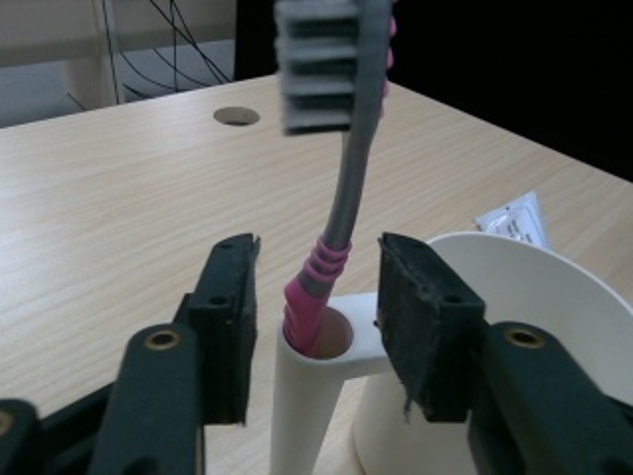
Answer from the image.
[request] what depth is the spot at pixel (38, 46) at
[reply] 123.3 centimetres
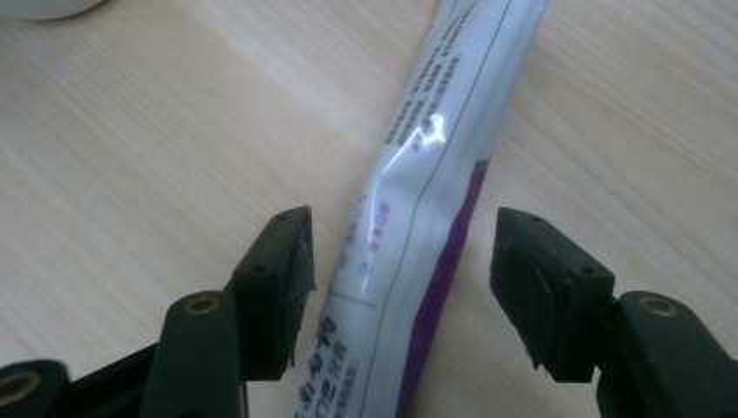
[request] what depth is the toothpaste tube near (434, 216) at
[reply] 10.7 centimetres
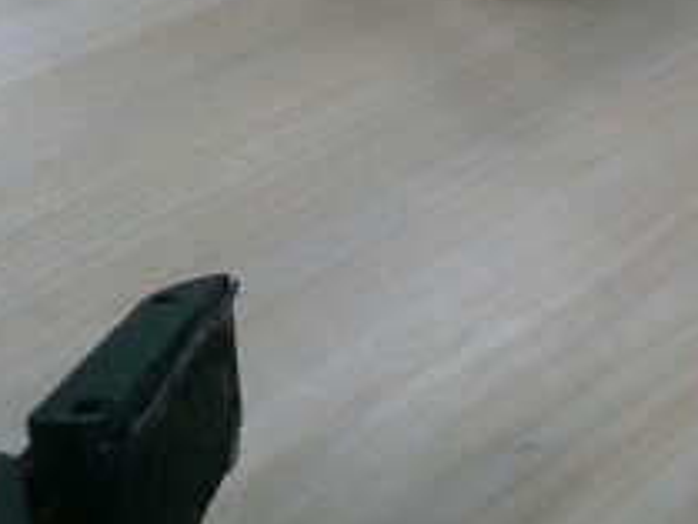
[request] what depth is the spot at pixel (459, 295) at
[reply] 14.3 centimetres
